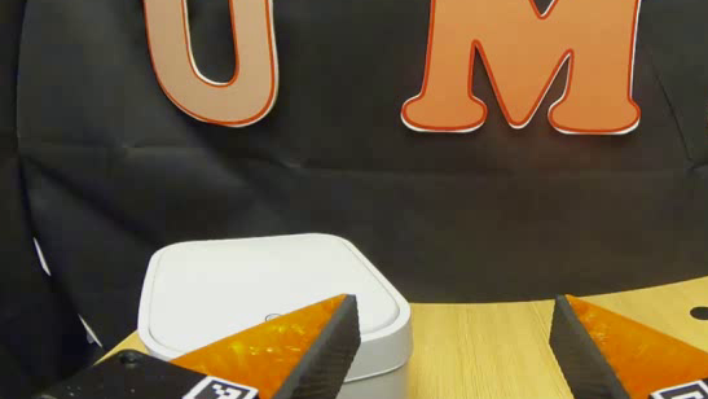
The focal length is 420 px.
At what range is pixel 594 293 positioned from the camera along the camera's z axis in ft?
2.422

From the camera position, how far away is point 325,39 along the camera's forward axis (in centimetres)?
55.2

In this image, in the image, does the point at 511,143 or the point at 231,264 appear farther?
the point at 511,143

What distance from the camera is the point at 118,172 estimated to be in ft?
2.407

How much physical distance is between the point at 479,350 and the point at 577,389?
0.613 meters

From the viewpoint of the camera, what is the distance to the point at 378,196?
2.223 feet

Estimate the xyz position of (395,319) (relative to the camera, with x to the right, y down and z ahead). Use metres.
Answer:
(0.028, 0.111, 0.325)

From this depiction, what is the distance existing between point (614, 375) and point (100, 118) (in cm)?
83.6

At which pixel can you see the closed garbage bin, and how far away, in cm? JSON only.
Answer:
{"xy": [275, 303], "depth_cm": 34.9}

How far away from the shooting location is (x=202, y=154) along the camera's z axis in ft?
2.365

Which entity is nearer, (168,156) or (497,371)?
(497,371)

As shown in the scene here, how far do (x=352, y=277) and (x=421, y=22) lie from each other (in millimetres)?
389

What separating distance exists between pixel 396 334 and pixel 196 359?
21.8 centimetres

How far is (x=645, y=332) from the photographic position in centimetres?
10.5

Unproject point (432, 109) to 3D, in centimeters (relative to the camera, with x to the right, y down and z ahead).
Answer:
(11.2, -14.6, 57.2)

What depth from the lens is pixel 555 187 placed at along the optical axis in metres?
0.614

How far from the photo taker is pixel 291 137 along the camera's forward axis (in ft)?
2.123

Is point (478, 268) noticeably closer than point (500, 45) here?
No
